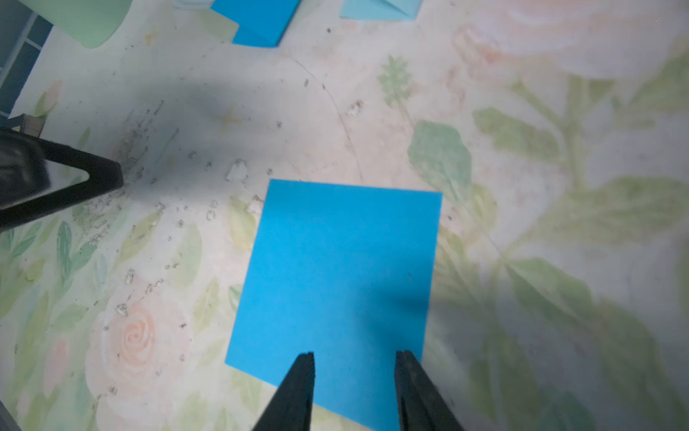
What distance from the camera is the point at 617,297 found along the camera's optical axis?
0.106m

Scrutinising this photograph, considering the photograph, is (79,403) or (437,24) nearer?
(437,24)

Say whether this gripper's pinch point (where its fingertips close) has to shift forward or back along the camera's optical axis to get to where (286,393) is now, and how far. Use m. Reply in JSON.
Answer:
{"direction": "back", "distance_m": 0.021}

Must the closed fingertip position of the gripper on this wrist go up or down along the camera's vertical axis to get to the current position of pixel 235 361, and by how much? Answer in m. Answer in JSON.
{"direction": "down", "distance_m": 0.033}

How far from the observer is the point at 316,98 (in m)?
0.184

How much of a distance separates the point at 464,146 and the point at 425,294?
83 millimetres

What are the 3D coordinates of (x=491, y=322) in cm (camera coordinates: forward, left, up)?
(11.8, -7.0, -4.5)

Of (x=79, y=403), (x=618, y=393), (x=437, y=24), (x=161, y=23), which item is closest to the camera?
(x=618, y=393)

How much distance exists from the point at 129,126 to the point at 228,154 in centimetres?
15.1

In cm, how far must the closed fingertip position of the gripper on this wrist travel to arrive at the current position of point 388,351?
4.2

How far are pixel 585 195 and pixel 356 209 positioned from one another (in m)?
0.116

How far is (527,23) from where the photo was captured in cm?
14.5

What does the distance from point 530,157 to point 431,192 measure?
5.3 cm

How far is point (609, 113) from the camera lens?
4.80 inches

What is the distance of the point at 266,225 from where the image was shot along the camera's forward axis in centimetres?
17.3

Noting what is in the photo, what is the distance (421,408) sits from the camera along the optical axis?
0.228 feet

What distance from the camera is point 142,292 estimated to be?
0.651 feet

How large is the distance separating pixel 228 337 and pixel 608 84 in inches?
10.21

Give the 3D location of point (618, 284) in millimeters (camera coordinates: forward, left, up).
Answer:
(106, -120, -25)

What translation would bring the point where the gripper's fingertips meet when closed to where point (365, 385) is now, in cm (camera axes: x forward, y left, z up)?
(3.4, -0.9, -3.0)

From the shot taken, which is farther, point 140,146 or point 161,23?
point 161,23

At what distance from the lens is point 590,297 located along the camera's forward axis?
4.28 inches

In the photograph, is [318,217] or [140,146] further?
[140,146]

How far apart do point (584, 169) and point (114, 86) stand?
448mm

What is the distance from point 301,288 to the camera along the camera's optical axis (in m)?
0.154

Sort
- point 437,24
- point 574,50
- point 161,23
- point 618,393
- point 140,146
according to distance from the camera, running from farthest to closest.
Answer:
point 161,23, point 140,146, point 437,24, point 574,50, point 618,393

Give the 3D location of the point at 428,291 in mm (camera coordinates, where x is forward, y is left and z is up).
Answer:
(130, -43, -34)
